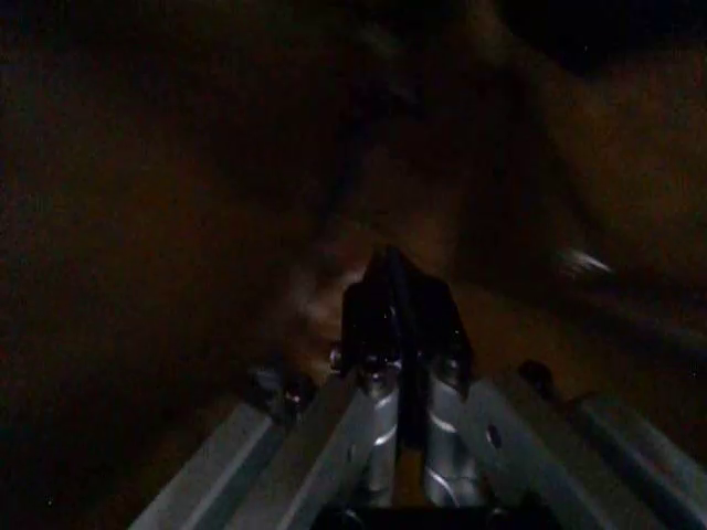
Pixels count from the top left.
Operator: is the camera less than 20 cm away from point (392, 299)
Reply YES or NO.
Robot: YES
